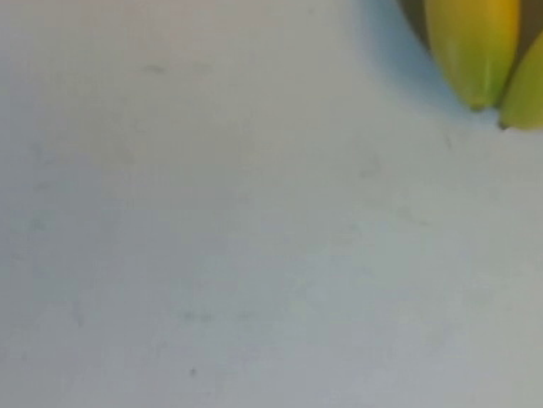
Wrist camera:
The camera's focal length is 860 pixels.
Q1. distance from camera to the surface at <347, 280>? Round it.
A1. 36 centimeters

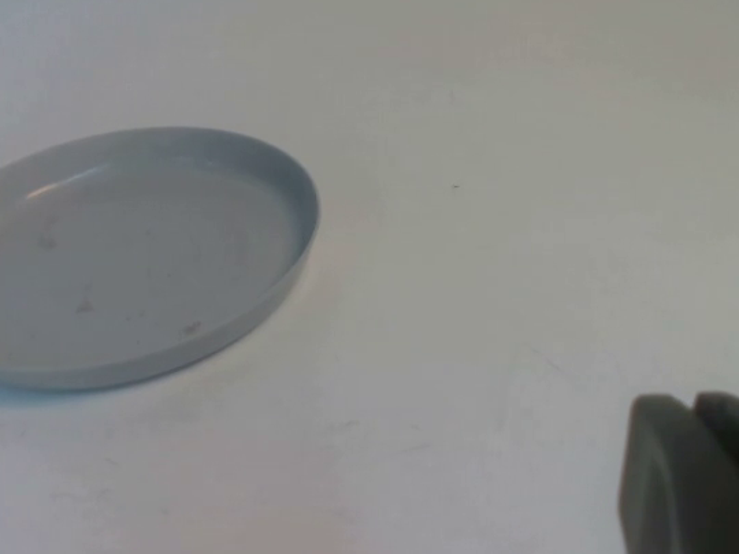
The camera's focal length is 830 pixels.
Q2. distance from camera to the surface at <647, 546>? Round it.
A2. 8 centimeters

